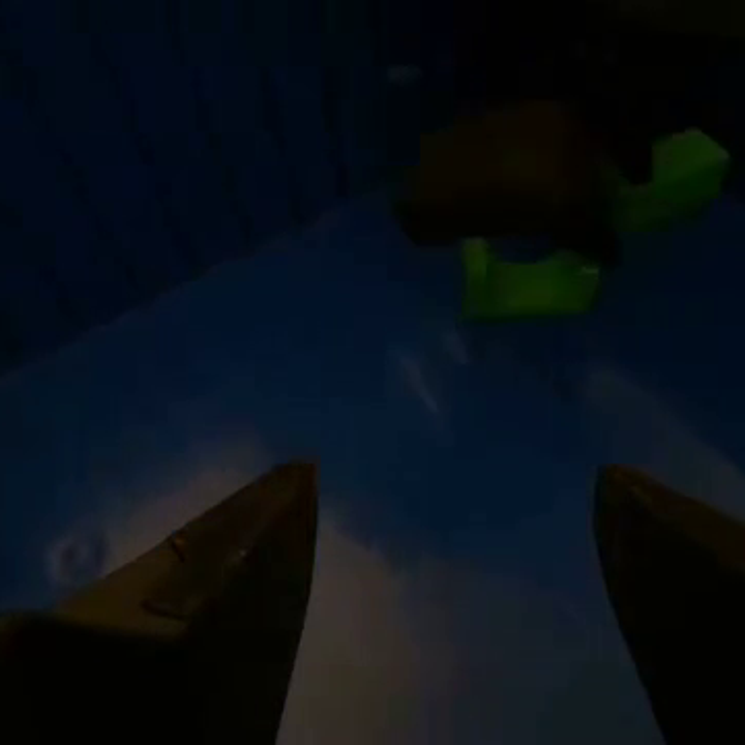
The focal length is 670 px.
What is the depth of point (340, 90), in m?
0.342
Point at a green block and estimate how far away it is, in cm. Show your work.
Location: (545, 288)
Edges: (466, 278), (599, 278)
Span in the image = 599 - 466 = 133 px
Real span ~ 6.2 cm
Distance = focal length * real span / span in the image = 670 * 6.2 / 133 = 31.2 cm
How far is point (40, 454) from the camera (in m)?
0.304
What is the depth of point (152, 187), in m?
0.315
